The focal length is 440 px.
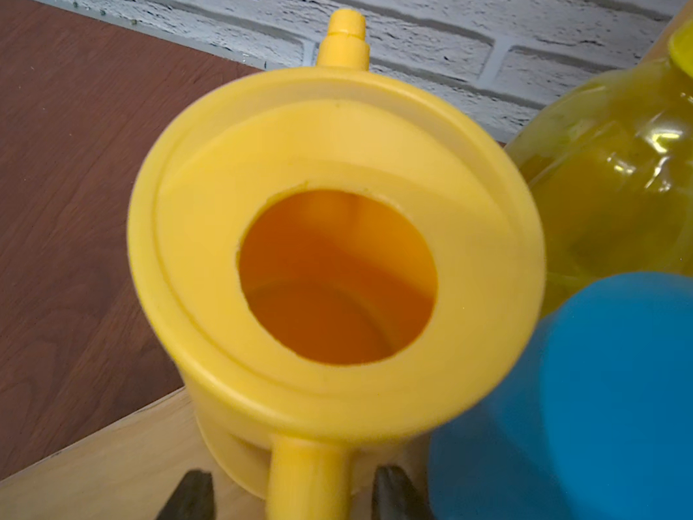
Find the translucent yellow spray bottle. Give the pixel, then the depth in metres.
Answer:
(643, 184), 0.155 metres

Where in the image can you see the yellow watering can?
[337,265]

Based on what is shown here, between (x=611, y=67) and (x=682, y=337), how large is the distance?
37.0cm

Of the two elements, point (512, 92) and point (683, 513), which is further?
point (512, 92)

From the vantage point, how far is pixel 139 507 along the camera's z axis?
0.554 feet

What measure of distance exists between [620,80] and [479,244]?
0.334ft

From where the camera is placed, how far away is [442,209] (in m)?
0.105

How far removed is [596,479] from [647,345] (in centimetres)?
2.9

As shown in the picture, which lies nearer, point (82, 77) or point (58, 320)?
point (58, 320)

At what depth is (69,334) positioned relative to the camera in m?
0.270

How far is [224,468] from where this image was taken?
176 millimetres

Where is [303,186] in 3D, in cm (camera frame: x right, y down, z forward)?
(-1.1, -1.7, 10.6)

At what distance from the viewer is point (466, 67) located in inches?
16.66

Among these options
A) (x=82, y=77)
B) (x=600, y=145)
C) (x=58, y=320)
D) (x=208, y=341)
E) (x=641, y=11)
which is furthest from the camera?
(x=82, y=77)

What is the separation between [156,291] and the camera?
8.3cm

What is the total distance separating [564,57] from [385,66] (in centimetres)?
15.7

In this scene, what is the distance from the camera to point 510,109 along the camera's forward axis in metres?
0.443

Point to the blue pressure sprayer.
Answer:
(643, 435)

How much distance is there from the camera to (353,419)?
78 millimetres

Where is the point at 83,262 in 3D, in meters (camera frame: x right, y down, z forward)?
(-0.190, 0.002, 0.296)
